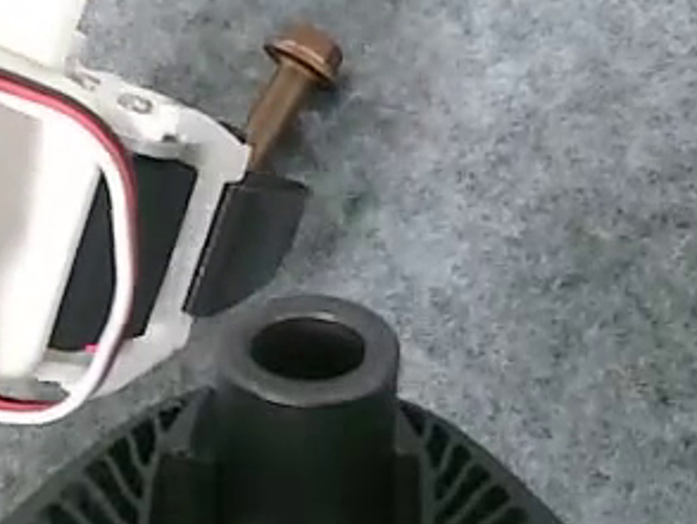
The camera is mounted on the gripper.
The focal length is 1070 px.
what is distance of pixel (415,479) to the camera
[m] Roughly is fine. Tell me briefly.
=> The distance between the lens and pixel (415,479) is 0.12 m.
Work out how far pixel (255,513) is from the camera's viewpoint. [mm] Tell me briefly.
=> The estimated depth of pixel (255,513) from the camera is 119 mm.
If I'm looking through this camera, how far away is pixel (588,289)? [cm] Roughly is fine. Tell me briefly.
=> The estimated depth of pixel (588,289) from the camera is 23 cm.
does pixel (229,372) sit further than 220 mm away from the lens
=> nope
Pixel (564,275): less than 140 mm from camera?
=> nope
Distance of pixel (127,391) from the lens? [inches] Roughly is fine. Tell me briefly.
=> Looking through the camera, pixel (127,391) is about 10 in away.
